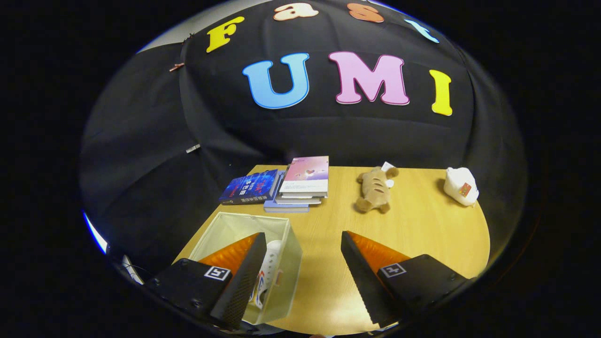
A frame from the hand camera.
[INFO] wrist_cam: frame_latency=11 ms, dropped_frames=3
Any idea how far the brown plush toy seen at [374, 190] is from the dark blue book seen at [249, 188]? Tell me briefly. It comes to 46.7 cm.
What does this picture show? A fisheye view past a gripper's two fingers shows a wooden table with books, a pale bin and soft toys, in front of a black cloth with colourful letters on it.
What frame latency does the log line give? 11 ms
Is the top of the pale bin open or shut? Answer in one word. Open
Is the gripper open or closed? The gripper is open.
